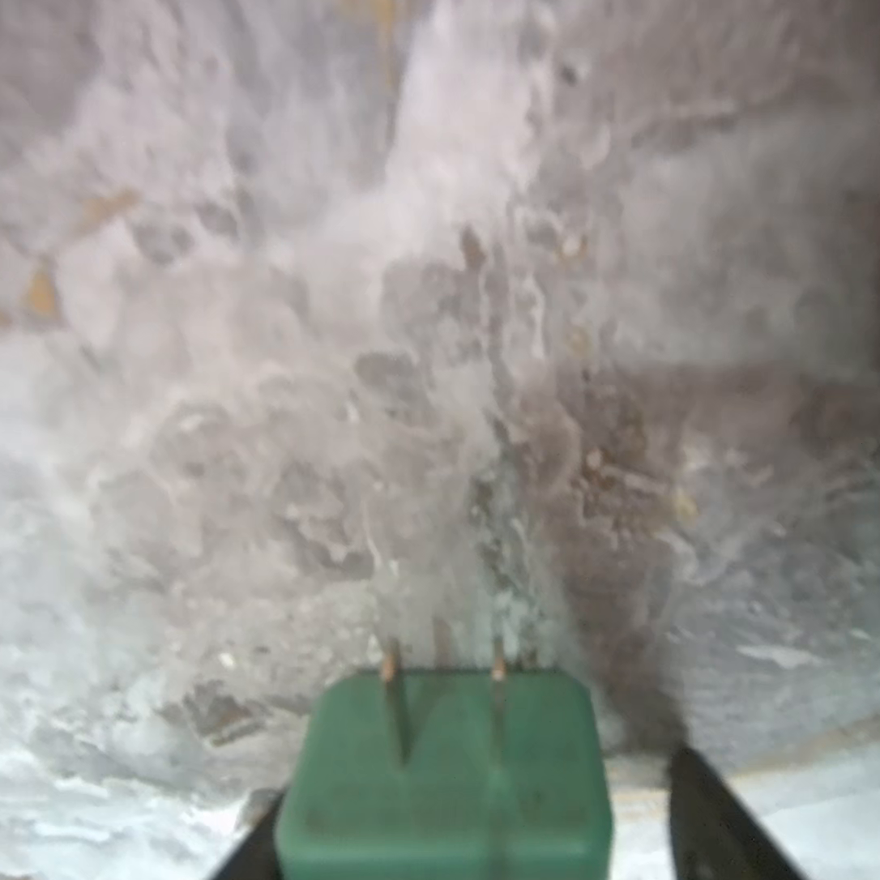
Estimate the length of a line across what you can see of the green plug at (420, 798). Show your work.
Physical span ≈ 4.1 cm
Opposite edges: (285, 798), (607, 798)
Apparent span = 607 - 285 = 322 px
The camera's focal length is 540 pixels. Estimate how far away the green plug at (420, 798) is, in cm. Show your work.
Distance = focal length * physical span / apparent span = 540 * 4.1 / 322 = 6.9 cm
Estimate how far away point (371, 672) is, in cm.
8.3
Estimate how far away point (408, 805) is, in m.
0.069
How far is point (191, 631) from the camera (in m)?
0.079
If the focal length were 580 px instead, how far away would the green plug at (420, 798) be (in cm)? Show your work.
Distance = focal length * physical span / apparent span = 580 * 4.1 / 322 = 7.4 cm
